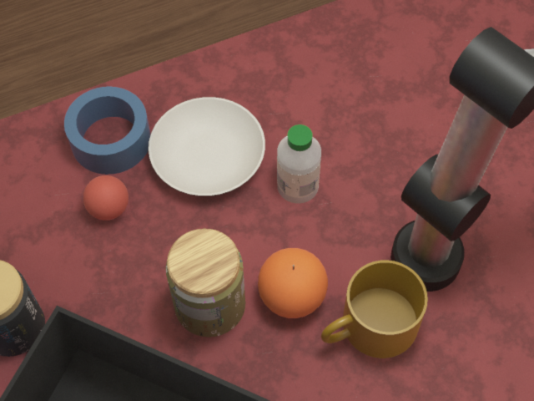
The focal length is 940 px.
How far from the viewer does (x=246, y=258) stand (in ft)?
3.851

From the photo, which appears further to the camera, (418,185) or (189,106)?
(189,106)

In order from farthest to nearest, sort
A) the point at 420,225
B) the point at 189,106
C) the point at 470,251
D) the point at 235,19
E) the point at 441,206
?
1. the point at 235,19
2. the point at 189,106
3. the point at 470,251
4. the point at 420,225
5. the point at 441,206

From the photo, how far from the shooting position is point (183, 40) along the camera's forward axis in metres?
2.214

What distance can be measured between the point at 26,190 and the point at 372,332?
494 millimetres

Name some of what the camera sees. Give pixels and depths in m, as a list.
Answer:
- bowl (206, 146): 1.251 m
- bottle (299, 165): 1.136 m

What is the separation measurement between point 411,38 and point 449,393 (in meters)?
0.522

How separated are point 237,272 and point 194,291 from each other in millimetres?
52

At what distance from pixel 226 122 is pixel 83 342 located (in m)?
0.361

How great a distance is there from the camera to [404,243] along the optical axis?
114.3cm

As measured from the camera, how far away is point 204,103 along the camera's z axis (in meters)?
1.258

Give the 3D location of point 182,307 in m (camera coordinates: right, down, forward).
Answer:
(-0.096, 0.121, 1.062)

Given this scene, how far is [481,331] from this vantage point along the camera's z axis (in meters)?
1.124

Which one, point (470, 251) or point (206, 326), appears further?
point (470, 251)

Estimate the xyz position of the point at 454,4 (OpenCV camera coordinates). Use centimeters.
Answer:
(27.4, -28.6, 137.2)

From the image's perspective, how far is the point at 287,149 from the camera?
113.4 centimetres

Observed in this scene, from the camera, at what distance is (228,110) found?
4.127ft

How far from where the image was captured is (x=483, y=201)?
3.315 ft
